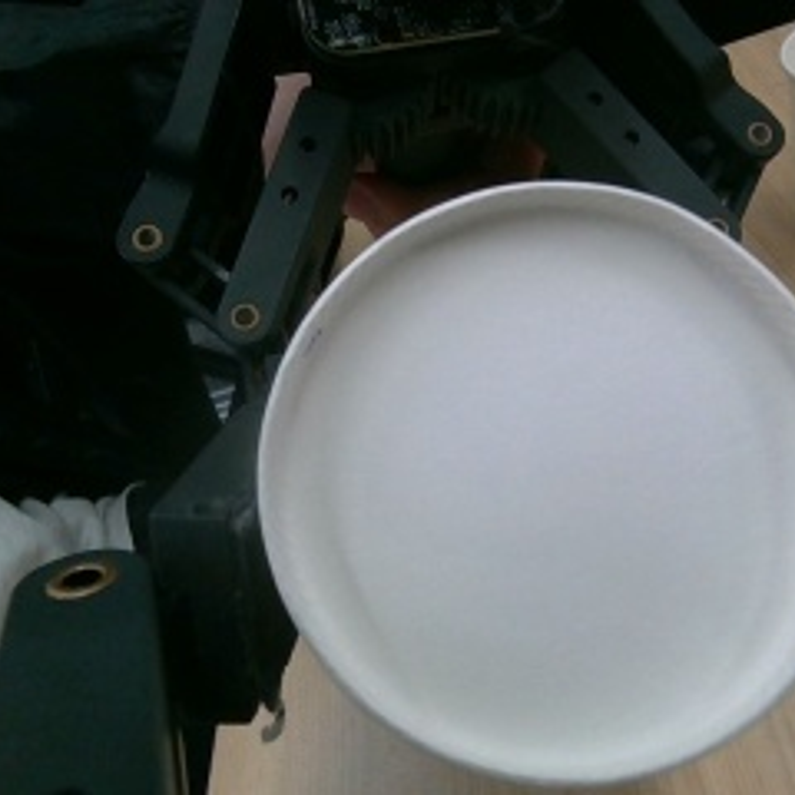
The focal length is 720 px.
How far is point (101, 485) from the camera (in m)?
0.38
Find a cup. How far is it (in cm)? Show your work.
Location: (564, 481)
Opposite edges: (351, 695), (770, 276)
Size in the image = √((770 - 351)² + (695 - 276)²) = 593 px
Real size ≈ 5.6 cm
Distance = focal length · real size / size in the image = 720 · 5.6 / 593 = 6.8 cm
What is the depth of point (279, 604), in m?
0.07
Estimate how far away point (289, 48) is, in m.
0.14
